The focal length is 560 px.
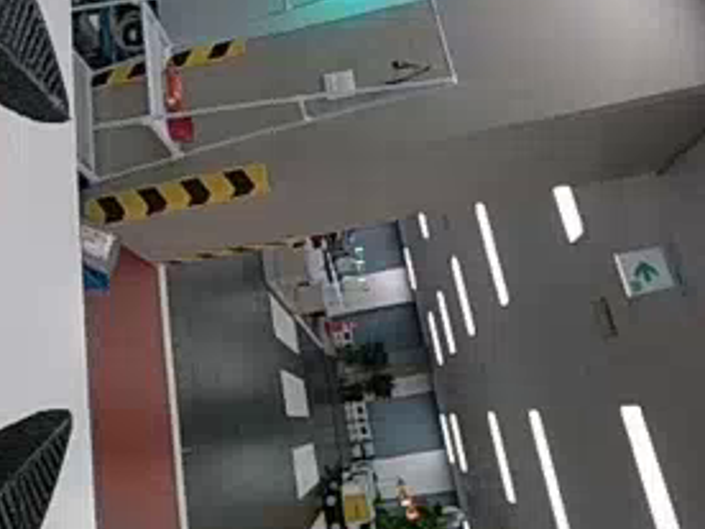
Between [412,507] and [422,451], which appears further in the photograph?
[422,451]

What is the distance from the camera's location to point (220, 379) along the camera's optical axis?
4.02 metres

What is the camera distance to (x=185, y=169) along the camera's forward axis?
7.406 feet

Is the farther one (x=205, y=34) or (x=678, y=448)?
(x=678, y=448)

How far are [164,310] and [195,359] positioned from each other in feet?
1.91

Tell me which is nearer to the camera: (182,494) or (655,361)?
(182,494)

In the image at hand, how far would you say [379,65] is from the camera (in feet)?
7.65

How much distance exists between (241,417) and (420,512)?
544.3 cm

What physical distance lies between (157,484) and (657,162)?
9.423ft

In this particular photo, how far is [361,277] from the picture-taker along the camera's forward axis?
46.398 ft

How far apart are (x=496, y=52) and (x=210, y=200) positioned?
4.282 ft

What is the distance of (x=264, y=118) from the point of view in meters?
2.29

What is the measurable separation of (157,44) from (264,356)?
4330mm

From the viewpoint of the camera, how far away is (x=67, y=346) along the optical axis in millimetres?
504

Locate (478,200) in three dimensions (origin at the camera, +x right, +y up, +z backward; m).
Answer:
(0.638, 0.329, -2.939)

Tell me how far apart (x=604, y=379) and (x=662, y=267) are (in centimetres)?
153.7

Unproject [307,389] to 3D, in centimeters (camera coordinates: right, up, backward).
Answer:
(-77.0, -209.2, -924.7)

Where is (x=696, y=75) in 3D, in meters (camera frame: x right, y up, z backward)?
(1.280, 0.711, -2.220)

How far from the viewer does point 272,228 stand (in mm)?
2762

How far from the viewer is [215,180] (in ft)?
7.38

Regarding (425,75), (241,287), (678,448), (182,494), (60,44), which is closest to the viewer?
(60,44)

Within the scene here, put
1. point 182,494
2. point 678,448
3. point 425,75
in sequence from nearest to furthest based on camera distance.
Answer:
point 425,75, point 182,494, point 678,448

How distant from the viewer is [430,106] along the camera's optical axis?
2254 mm
